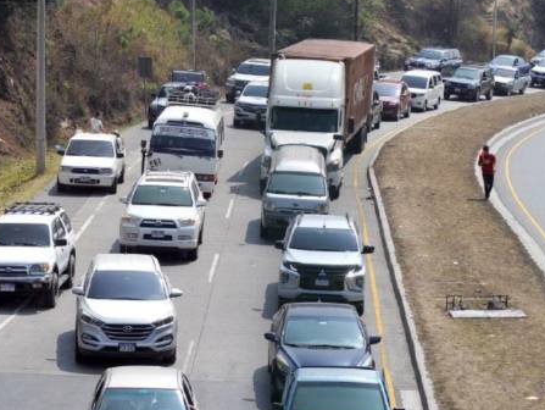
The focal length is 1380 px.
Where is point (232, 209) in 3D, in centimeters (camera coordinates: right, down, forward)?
(-116, 12, 3988)

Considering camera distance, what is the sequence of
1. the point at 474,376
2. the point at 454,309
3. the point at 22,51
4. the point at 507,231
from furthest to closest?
the point at 22,51 > the point at 507,231 > the point at 454,309 > the point at 474,376

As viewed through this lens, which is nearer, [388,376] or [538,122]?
[388,376]

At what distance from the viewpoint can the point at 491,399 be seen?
72.0 ft

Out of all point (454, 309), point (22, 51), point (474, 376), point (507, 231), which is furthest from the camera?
point (22, 51)

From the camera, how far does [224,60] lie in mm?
79641

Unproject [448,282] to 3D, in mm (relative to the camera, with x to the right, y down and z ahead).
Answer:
(3944, 1739, 31042)

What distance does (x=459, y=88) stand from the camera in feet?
241

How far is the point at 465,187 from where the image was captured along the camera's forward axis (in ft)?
149

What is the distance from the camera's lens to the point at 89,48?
65.1 meters

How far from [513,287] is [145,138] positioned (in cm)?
2607

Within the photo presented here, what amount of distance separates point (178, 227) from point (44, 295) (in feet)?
17.2

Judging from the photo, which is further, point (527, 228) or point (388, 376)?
point (527, 228)

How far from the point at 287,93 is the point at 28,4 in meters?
19.6

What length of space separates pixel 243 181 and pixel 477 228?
9.43 metres

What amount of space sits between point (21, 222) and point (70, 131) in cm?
3100

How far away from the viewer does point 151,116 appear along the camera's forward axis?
56321 millimetres

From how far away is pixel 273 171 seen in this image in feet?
120

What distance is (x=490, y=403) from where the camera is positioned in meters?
21.7

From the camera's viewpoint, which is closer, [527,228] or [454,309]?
[454,309]

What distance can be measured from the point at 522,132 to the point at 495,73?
56.8ft

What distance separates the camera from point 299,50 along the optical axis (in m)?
45.2

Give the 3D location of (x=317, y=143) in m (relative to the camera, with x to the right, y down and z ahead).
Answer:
(1.35, -1.85, 41.50)
